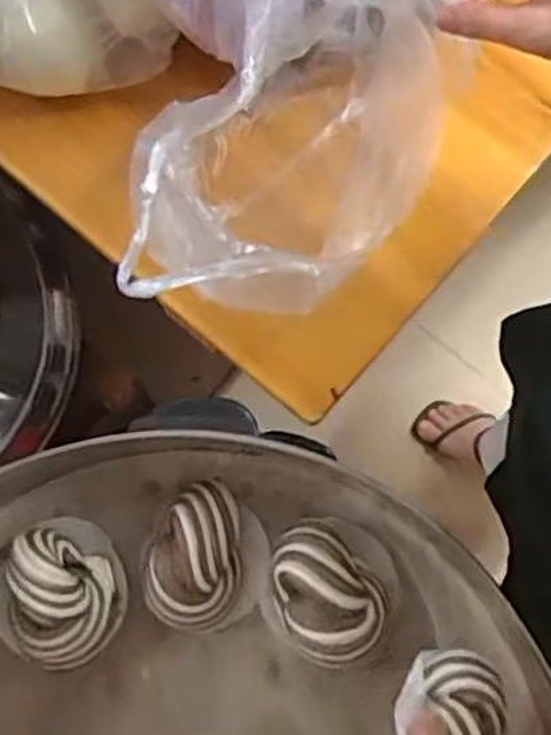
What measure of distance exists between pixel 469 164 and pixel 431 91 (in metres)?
0.12

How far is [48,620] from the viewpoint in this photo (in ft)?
1.92

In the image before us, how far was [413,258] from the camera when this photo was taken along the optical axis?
2.216 ft

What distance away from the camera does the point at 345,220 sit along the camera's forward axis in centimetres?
57.6

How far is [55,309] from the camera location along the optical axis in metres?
1.14

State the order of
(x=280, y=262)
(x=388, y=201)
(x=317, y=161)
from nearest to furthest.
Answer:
(x=280, y=262)
(x=388, y=201)
(x=317, y=161)

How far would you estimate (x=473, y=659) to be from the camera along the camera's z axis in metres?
0.55

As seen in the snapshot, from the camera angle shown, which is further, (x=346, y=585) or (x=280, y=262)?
(x=346, y=585)

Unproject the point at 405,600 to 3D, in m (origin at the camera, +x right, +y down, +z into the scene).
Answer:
(0.092, 0.162, 0.603)

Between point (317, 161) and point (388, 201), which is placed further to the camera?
point (317, 161)

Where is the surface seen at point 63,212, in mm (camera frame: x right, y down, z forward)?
(-165, -121, 658)

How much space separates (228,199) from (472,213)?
0.20 m

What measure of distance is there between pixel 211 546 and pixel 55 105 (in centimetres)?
35.4

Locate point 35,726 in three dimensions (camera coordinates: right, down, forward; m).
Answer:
(-0.162, 0.241, 0.599)

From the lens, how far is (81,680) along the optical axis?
605 mm

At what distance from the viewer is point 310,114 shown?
2.205 ft

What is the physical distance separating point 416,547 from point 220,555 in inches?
5.58

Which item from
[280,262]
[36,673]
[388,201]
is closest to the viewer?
[280,262]

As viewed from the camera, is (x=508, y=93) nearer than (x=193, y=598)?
No

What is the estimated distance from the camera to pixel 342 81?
2.187 feet

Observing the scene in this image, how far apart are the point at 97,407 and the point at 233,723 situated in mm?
562

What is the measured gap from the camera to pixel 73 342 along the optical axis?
1112 millimetres

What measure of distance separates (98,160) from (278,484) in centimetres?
28.4
